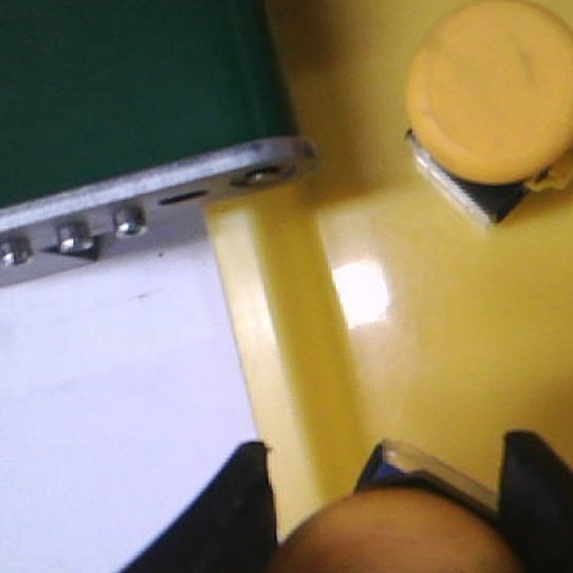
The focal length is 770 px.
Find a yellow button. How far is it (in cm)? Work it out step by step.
Position in the image: (500, 71)
Edge pixels: (479, 182), (515, 1)
Span in pixels = sqrt((515 - 479)^2 + (182 - 1)^2) = 185 px
True span: about 3.8 cm
Depth = focal length * true span / span in pixels = 770 * 3.8 / 185 = 15.8 cm
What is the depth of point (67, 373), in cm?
24.6
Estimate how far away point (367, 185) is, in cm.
23.7
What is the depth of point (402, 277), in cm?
23.5
